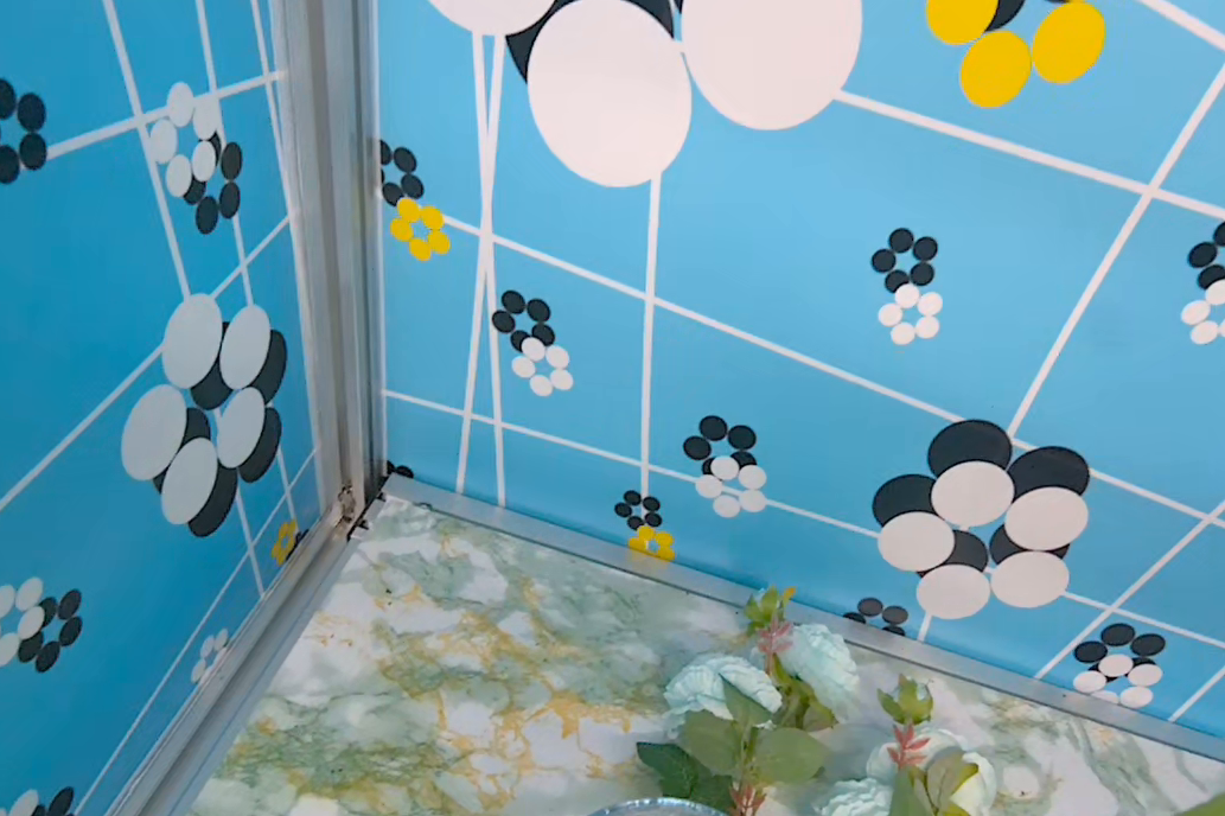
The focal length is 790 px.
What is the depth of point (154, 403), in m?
0.40
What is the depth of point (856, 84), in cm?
41.8
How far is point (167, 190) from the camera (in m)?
0.36
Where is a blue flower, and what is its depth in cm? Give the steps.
Location: (697, 686)
Edges: (667, 686), (776, 686)
Apparent size = 776 − 667 = 109 px
Actual size ≈ 7.0 cm
Depth = focal length × actual size ÷ apparent size = 790 × 7.0 ÷ 109 = 50.7 cm
